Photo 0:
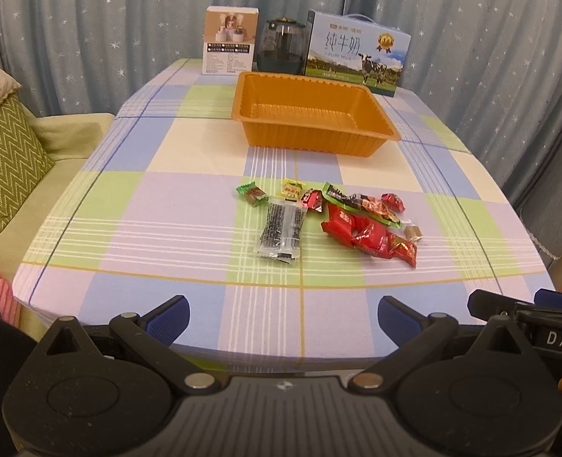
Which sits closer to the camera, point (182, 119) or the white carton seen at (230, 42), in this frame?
point (182, 119)

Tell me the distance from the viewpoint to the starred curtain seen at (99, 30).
69.4cm

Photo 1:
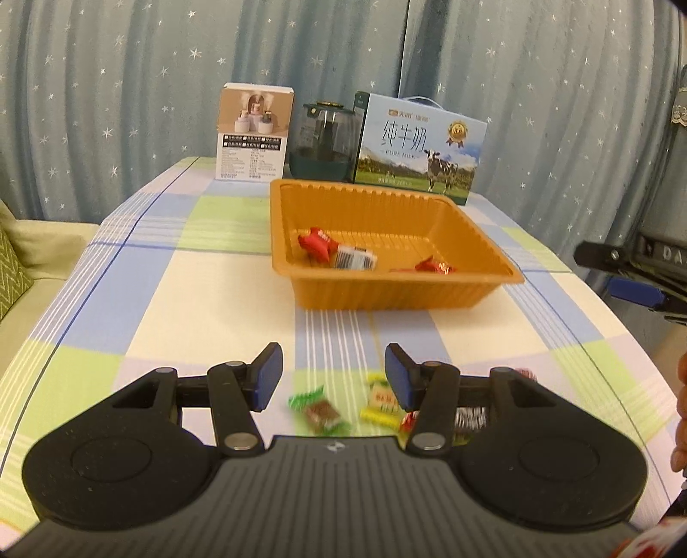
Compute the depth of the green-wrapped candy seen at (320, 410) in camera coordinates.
20.9cm

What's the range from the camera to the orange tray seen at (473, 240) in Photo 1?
40.3cm

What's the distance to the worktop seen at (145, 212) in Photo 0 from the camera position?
33.7cm

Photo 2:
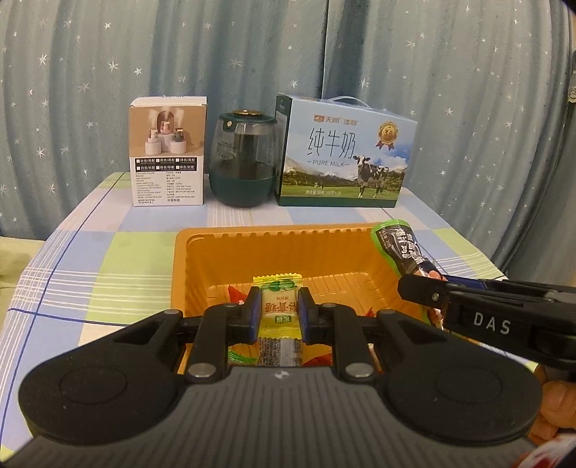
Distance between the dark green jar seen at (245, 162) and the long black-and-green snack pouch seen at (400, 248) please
31.9cm

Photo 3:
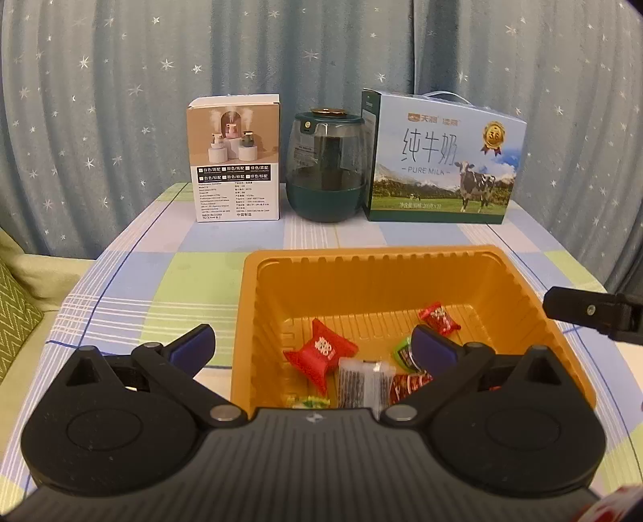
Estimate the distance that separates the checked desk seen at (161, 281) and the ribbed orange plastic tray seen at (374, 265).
25.2cm

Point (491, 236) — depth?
45.6cm

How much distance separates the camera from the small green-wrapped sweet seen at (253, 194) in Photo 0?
36.2cm

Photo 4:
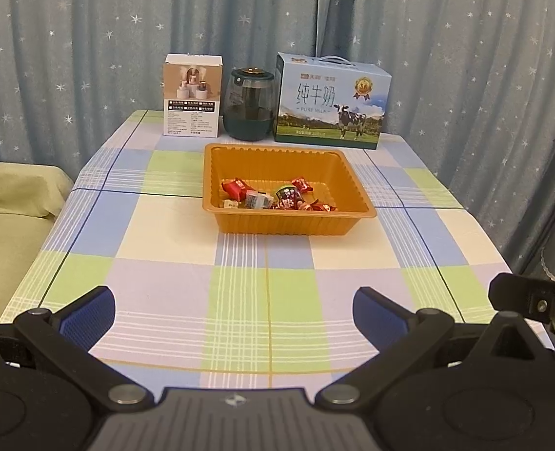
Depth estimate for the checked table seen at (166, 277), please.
48.7cm

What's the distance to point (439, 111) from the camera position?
108.7cm

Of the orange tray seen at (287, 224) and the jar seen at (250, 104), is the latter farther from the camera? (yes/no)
yes

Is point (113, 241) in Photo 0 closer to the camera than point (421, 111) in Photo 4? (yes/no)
yes

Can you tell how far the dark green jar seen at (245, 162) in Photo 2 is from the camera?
44.6cm

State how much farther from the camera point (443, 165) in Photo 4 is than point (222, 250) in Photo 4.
68.2cm

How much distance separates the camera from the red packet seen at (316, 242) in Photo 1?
37.5cm

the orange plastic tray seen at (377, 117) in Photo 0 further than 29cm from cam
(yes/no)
yes

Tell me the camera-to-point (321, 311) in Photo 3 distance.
29.8cm

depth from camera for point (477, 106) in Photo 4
114.2cm

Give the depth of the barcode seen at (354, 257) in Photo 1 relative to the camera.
36.9cm

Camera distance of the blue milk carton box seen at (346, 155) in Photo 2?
48.9cm

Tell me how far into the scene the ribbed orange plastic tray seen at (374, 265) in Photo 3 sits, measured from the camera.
28.1cm

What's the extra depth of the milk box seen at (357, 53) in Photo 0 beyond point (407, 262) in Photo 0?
32.3cm

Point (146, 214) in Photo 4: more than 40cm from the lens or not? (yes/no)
yes

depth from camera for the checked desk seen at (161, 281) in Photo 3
33.5cm

